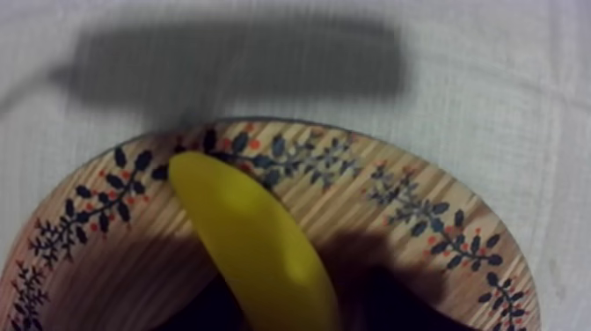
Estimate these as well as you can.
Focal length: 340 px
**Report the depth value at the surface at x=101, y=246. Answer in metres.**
~0.138 metres.

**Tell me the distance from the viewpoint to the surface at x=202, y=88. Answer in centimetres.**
~13.8 centimetres.

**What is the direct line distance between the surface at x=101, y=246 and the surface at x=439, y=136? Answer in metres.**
~0.165 metres.

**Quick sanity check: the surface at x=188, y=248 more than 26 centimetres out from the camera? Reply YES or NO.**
NO.

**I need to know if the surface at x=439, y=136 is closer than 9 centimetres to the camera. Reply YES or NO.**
NO.

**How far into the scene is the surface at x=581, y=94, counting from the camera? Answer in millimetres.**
~150 millimetres.

